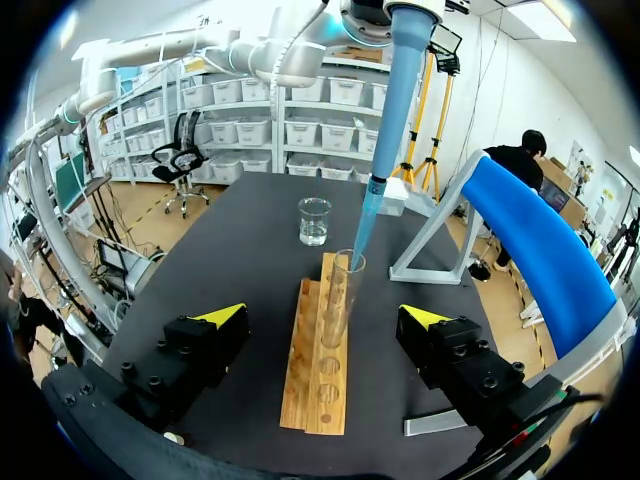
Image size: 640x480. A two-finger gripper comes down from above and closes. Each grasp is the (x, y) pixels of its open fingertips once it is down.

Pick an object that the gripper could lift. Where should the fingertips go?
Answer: [[293, 216], [333, 219]]

